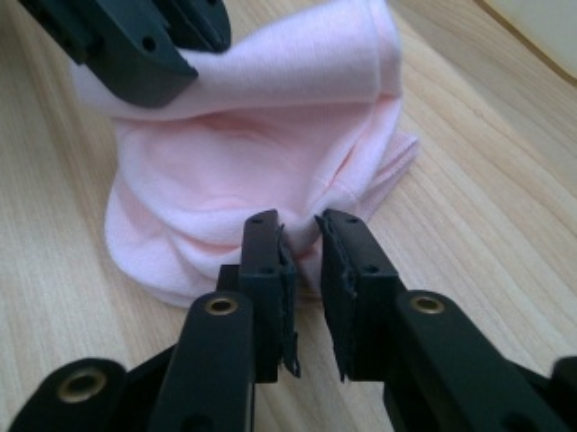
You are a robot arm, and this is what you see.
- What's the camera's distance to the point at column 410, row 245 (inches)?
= 5.2
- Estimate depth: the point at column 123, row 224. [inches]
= 4.5
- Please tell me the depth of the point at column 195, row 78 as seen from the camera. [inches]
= 3.2
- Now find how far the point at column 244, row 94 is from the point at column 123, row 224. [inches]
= 2.3
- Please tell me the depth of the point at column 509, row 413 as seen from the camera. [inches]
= 1.8
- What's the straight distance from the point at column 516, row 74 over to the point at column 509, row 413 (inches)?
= 6.7
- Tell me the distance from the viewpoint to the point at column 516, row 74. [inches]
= 6.9
